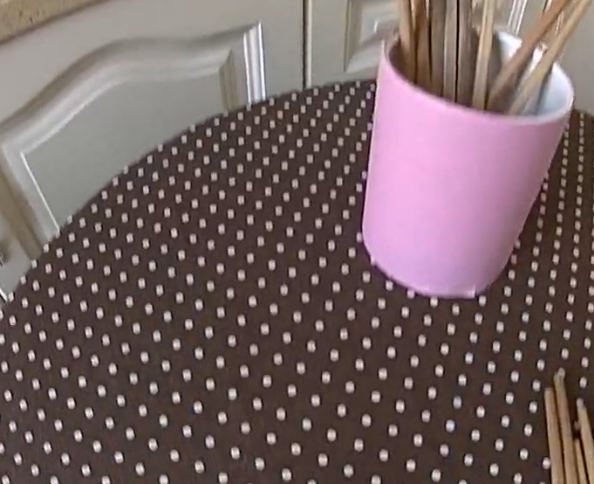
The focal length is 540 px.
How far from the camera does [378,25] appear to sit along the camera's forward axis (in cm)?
58.5

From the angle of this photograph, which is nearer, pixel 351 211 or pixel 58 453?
pixel 58 453

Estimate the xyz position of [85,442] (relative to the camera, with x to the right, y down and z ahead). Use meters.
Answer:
(-0.094, 0.083, 0.210)

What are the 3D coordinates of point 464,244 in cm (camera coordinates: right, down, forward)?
(7.3, -0.1, 22.8)

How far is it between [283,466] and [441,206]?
12.4 centimetres

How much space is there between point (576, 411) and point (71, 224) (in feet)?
0.946

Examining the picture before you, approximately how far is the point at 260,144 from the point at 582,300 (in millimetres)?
210

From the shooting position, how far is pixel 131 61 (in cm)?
46.4

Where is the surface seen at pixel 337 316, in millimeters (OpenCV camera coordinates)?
(19, 35, 250)

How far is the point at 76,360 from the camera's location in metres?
0.237

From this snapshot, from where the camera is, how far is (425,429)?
0.211 meters

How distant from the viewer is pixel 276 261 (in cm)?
27.3

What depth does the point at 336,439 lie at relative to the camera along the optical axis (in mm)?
210

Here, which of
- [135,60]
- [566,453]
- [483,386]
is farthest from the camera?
[135,60]

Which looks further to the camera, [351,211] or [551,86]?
[351,211]

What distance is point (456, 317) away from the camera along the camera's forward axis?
24.8 centimetres

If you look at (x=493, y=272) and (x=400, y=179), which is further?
(x=493, y=272)

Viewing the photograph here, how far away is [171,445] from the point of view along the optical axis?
0.209 metres

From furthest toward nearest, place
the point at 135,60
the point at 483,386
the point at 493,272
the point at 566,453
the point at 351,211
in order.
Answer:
the point at 135,60 → the point at 351,211 → the point at 493,272 → the point at 483,386 → the point at 566,453

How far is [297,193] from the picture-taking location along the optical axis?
30.5 cm

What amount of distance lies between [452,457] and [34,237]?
1.593 ft

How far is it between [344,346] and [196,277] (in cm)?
8.3

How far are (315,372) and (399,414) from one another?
42mm
